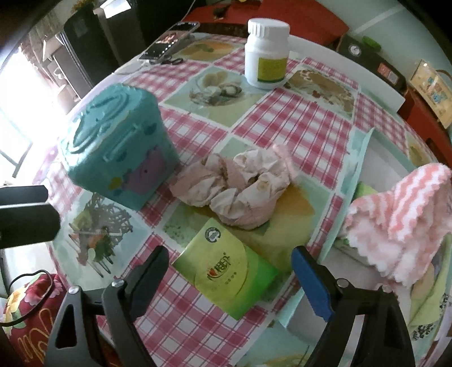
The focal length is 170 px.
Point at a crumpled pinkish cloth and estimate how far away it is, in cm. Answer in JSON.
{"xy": [240, 183], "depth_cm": 13.1}
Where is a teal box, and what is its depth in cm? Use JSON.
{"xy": [118, 146], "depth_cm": 8.1}
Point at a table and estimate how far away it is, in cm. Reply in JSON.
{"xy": [305, 126], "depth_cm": 17.7}
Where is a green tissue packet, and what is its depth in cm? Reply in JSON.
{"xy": [226, 273], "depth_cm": 10.7}
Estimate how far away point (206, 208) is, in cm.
14.7
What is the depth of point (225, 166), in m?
0.13
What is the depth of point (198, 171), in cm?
13.3
